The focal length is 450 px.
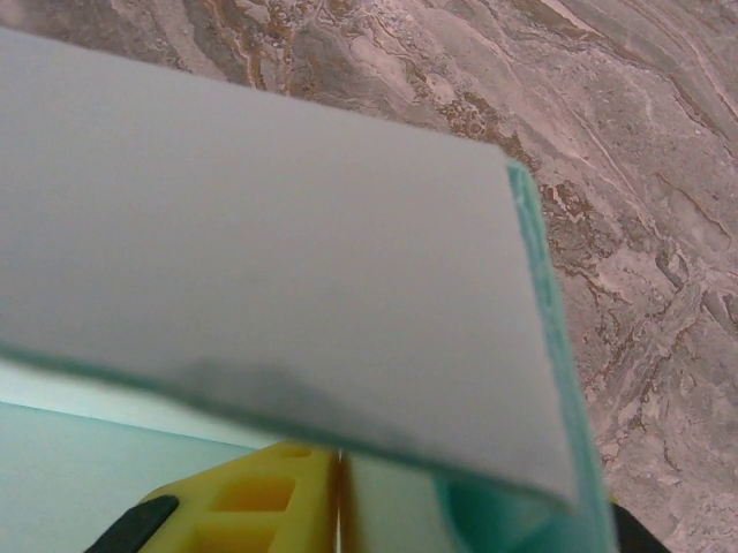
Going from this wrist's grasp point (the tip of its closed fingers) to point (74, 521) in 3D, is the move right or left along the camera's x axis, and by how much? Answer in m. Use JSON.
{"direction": "left", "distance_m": 0.097}

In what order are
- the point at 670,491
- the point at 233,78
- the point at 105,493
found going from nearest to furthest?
1. the point at 105,493
2. the point at 233,78
3. the point at 670,491

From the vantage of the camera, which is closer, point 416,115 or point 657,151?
point 416,115

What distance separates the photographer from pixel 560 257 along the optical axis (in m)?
0.234

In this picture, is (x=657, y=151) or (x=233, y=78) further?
(x=657, y=151)

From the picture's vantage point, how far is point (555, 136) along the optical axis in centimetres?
24.1

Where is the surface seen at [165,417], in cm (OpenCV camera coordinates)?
(-7.0, 4.8, 15.2)

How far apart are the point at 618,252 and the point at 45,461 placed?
0.273 m

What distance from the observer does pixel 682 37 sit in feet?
0.909

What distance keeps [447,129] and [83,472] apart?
0.675 ft

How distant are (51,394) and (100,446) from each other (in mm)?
24

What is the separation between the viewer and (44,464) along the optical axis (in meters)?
0.145

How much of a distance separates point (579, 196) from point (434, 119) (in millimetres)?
91

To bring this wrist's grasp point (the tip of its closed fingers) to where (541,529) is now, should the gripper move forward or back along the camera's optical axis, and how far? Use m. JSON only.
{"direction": "back", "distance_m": 0.035}

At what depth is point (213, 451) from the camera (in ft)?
0.519

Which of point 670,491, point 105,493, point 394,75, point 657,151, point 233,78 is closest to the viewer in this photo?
point 105,493

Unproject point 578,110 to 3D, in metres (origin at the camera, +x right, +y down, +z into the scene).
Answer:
(0.115, -0.093, 0.248)

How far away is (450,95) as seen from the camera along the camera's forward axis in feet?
0.736

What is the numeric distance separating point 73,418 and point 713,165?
0.355 meters

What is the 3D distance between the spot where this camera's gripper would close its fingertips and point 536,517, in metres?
0.041

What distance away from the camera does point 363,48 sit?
21.3cm

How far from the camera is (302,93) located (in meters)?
0.202

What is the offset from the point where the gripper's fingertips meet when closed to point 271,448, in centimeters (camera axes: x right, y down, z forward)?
(-1.9, -0.5, -1.3)

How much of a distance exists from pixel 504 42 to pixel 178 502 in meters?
0.254

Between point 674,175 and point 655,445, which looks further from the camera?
point 674,175

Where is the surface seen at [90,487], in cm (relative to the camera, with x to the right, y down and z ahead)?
(-9.2, 7.0, 14.7)

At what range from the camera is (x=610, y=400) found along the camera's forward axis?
0.236 m
